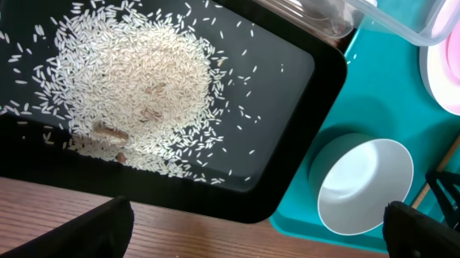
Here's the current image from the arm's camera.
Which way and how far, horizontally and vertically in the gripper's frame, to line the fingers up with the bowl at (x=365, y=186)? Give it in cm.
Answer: You'd move 13.6 centimeters right and 15.5 centimeters down.
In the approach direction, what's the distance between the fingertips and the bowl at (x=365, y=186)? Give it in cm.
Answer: 19.4 centimeters or so.
